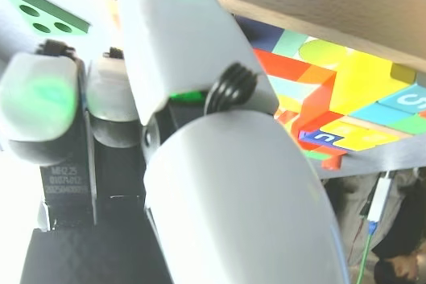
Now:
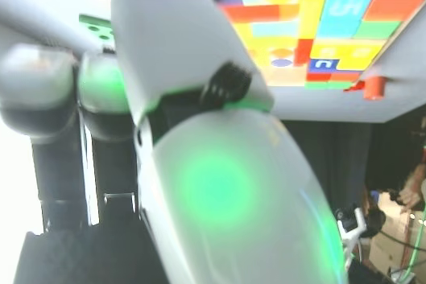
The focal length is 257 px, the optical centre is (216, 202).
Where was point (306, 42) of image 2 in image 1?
[332, 115]
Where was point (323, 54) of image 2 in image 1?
[336, 130]
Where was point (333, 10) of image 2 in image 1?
[404, 97]
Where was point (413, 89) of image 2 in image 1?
[359, 164]
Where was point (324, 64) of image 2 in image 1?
[325, 138]
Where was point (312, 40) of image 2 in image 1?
[340, 115]
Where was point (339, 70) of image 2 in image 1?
[333, 145]
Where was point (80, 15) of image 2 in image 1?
out of view
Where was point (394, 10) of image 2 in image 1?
out of view
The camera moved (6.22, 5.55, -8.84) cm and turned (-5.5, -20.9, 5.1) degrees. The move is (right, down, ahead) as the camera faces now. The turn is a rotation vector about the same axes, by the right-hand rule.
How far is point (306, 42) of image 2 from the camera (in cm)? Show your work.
In image 1: (332, 115)
Lens distortion: too large to triangulate
Depth by eye ≈ 23.4 cm
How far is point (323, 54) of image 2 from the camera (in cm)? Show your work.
In image 1: (336, 130)
Lens distortion: too large to triangulate
Depth by eye ≈ 25.5 cm
